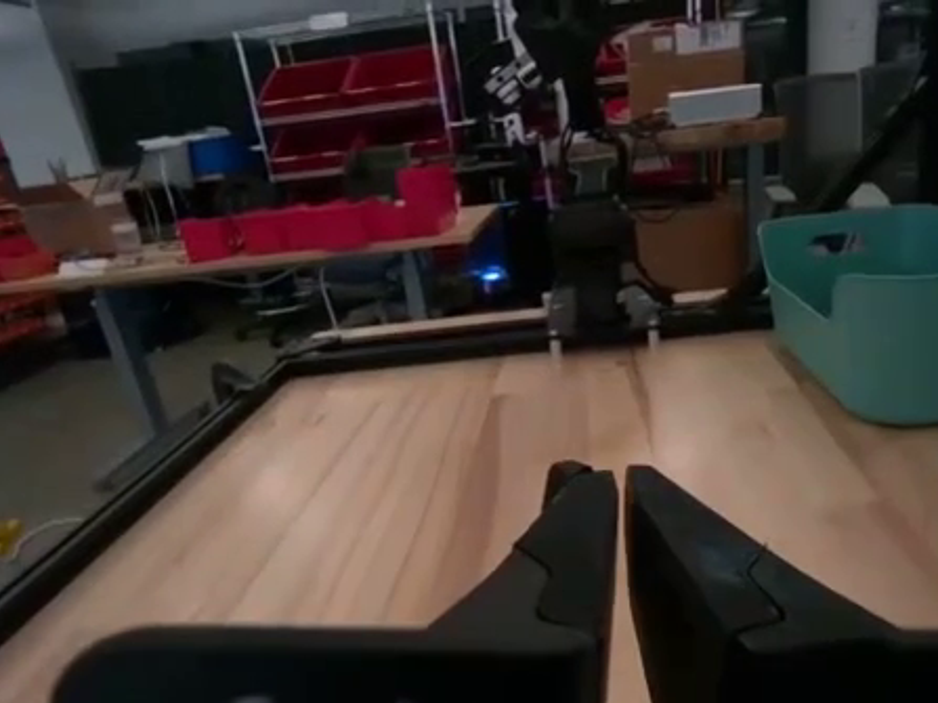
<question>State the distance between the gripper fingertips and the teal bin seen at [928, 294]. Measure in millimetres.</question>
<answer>About 426 mm</answer>
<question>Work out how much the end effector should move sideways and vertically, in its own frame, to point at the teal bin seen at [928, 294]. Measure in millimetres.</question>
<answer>233 mm right, then 44 mm down</answer>
